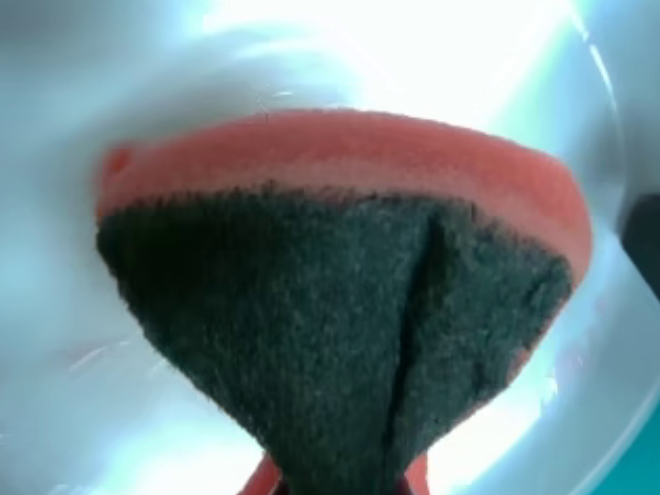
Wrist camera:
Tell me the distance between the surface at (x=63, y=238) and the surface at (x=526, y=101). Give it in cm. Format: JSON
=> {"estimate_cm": 10.3}
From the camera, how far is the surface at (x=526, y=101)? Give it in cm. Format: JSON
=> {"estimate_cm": 15.2}
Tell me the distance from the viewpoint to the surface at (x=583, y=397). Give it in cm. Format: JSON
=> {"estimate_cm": 18.6}
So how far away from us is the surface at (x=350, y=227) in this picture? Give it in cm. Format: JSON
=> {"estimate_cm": 6.8}
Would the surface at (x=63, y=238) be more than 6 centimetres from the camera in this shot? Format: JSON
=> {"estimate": true}
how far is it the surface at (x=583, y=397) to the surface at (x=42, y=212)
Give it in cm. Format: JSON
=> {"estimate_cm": 14.5}
